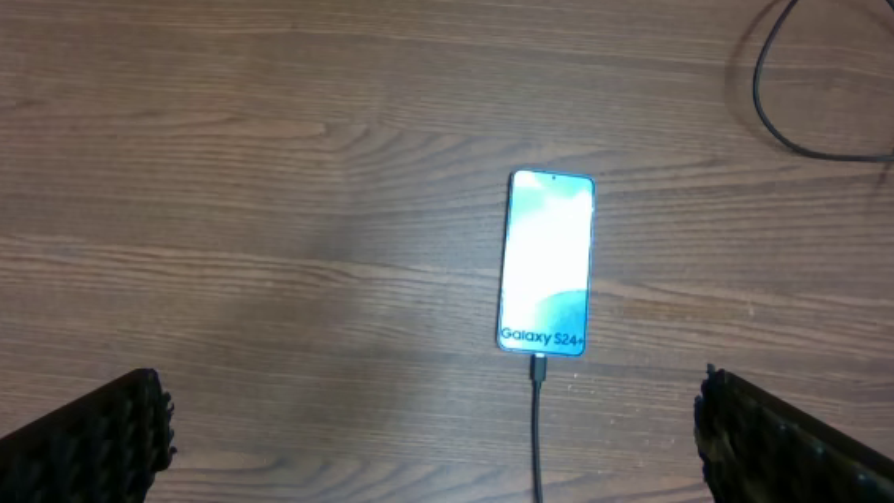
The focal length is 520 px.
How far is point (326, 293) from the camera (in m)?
0.439
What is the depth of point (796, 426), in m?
0.070
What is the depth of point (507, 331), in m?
0.435
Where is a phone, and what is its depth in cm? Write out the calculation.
Position in the image: (553, 196)
Endpoints: (541, 351), (553, 172)
Span in the image = √((553 − 541)² + (351 − 172)²) = 179 px
Real span ≈ 15.5 cm
Distance = focal length × real span / span in the image = 520 × 15.5 / 179 = 45.0 cm
